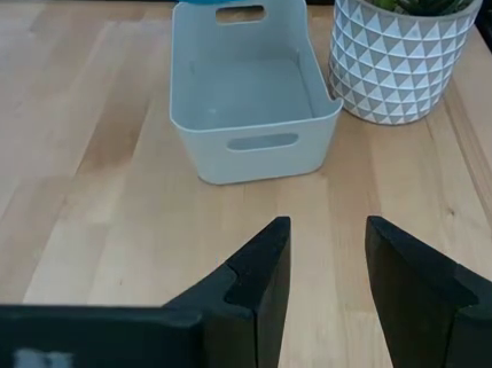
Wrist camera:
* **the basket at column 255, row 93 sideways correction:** left 5.3 centimeters
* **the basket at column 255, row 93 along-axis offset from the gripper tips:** 32.5 centimeters
